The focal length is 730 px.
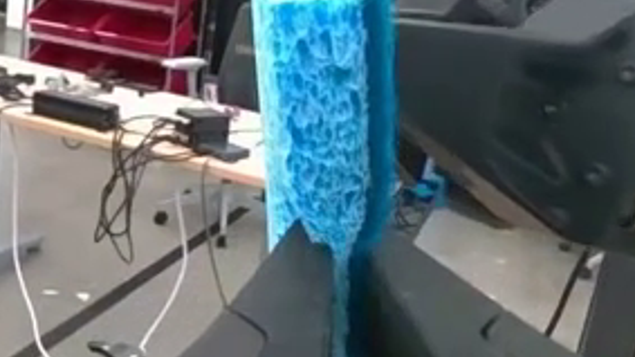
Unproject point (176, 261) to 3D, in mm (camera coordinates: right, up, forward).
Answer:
(-615, -354, 3138)

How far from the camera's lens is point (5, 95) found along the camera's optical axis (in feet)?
7.27

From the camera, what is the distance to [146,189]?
366.7cm

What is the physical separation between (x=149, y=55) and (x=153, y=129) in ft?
9.45

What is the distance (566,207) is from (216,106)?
2068 millimetres

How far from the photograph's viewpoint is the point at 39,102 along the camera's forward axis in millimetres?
2107

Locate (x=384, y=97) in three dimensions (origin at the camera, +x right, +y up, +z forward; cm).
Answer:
(0.8, 1.0, 8.9)

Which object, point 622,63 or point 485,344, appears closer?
point 485,344

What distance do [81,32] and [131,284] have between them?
8.558 feet

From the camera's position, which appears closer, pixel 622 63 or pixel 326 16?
pixel 326 16

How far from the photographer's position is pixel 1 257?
9.339 ft

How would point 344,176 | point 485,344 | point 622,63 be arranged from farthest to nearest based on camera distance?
point 622,63, point 344,176, point 485,344

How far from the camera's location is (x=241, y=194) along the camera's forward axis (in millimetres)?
3650

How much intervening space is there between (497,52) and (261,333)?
0.326 ft

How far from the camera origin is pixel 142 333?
100.26 inches

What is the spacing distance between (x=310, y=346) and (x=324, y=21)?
37 mm

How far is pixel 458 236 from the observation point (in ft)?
13.18

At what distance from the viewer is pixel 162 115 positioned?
2.14 meters

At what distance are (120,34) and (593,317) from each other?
185.23 inches

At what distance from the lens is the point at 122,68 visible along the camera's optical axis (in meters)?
4.88

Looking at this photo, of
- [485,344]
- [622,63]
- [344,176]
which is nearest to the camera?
[485,344]

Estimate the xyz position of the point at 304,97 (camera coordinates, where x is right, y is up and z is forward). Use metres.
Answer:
(-0.002, 0.010, 0.087)
